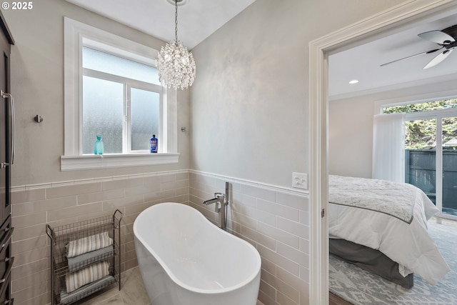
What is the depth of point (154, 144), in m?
2.193
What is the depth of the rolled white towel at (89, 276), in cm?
156.5
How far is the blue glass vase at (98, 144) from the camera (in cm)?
182.8
